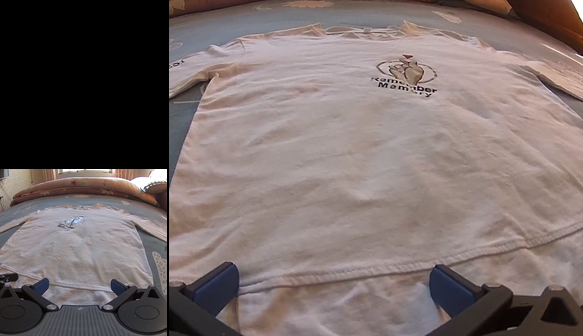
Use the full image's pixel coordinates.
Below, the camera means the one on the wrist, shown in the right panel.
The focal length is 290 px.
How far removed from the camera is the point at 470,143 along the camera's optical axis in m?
0.245

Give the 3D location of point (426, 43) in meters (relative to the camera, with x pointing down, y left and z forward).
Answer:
(-0.219, -0.093, 0.476)

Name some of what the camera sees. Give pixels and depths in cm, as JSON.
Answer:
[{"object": "white long-sleeved shirt", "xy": [358, 168], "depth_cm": 20.8}, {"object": "black-lettered logo", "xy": [407, 76], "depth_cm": 34.4}]

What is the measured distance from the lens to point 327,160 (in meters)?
0.210

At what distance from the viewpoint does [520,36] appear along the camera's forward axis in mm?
731

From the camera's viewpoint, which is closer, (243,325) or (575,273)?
(243,325)

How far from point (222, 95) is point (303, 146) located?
12.9 centimetres

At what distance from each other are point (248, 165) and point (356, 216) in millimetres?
89

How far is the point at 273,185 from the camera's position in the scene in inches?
7.36

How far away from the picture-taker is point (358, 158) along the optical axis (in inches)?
8.51

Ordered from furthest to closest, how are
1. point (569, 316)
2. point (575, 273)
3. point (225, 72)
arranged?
point (225, 72)
point (575, 273)
point (569, 316)

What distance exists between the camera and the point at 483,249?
0.165 m

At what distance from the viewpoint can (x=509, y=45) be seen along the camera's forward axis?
1.940 ft

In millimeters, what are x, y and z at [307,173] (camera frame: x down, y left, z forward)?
(3, 47, 199)

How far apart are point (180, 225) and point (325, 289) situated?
0.101m

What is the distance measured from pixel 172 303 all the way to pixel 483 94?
353 mm

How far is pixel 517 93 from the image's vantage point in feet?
1.162

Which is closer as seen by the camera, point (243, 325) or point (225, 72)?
point (243, 325)
